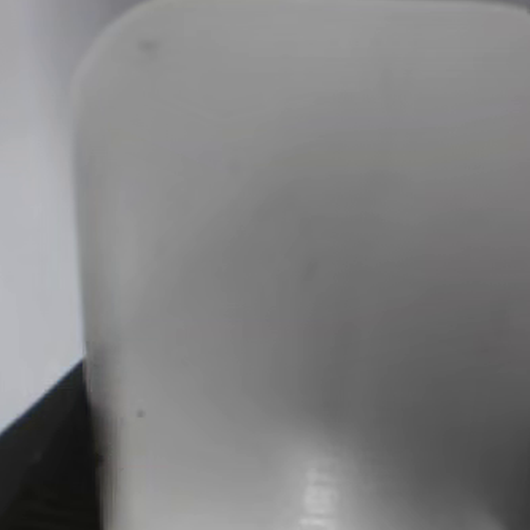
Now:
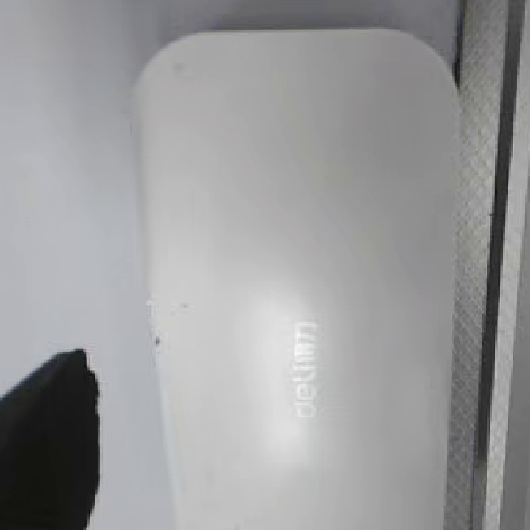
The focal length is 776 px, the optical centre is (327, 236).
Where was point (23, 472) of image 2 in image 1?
on the gripper
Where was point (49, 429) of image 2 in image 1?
on the gripper
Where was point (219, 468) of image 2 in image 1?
hidden
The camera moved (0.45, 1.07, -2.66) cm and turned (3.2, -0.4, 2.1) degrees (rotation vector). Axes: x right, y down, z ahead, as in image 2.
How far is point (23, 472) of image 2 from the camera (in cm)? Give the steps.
In image 1: it moves with the camera, so can't triangulate
Estimated depth ≈ 8.9 cm
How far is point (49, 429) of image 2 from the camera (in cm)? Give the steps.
In image 1: it moves with the camera, so can't triangulate
Estimated depth ≈ 9.7 cm
